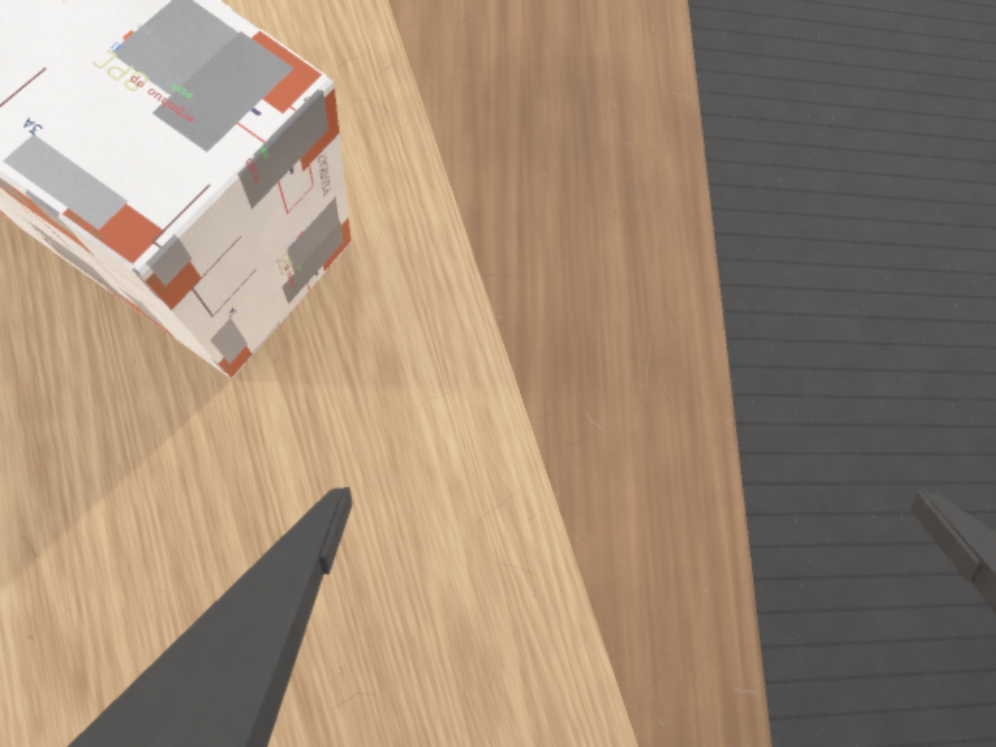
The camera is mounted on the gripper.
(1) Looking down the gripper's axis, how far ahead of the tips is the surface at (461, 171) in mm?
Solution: roughly 136 mm
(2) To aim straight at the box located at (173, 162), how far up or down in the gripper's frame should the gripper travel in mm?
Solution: 49 mm up
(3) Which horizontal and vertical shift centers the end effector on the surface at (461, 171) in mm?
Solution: 39 mm to the left / 27 mm up
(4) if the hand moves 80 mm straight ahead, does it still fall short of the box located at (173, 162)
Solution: no
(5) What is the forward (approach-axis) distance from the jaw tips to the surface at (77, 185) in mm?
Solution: roughly 30 mm
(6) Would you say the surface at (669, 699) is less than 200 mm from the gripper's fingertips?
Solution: yes
